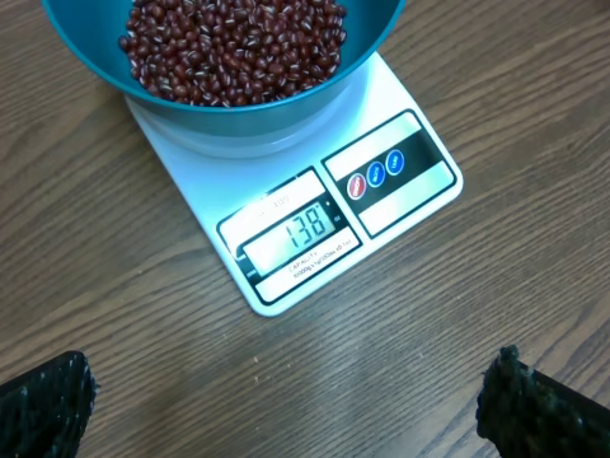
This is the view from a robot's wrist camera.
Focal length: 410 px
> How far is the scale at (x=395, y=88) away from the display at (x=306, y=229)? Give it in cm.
about 10.5 centimetres
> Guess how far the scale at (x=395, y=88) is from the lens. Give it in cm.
about 25.8 centimetres
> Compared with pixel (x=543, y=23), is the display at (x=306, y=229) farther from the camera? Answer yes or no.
no
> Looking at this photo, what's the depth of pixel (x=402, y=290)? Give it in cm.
about 25.3 centimetres
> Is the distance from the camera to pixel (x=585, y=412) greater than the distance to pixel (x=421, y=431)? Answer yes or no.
no
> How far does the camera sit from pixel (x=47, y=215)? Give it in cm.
about 25.0 centimetres
